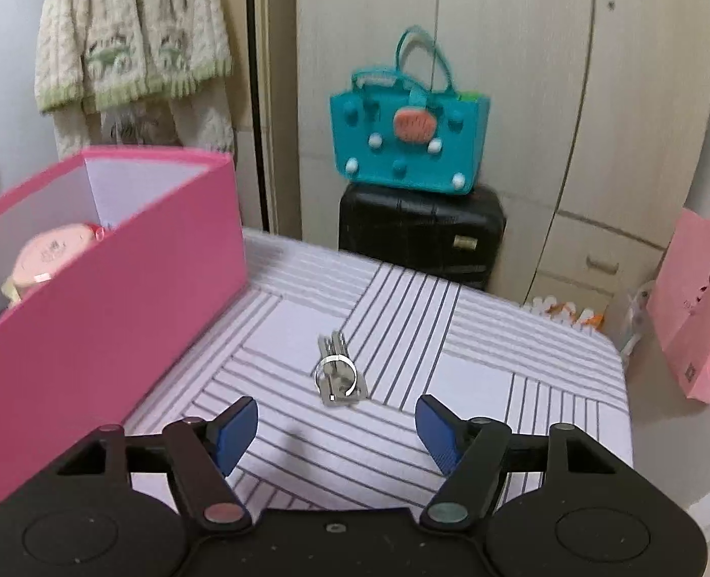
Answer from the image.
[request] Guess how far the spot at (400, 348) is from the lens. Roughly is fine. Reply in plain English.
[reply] The spot at (400, 348) appears at a camera distance of 26 centimetres.
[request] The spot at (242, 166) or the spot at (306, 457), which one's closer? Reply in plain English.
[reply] Looking at the spot at (306, 457) and the spot at (242, 166), what sits nearer the lens is the spot at (306, 457).
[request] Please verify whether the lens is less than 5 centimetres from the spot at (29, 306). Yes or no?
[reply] no
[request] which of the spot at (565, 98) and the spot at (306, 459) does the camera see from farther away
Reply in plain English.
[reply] Of the spot at (565, 98) and the spot at (306, 459), the camera is farther from the spot at (565, 98).
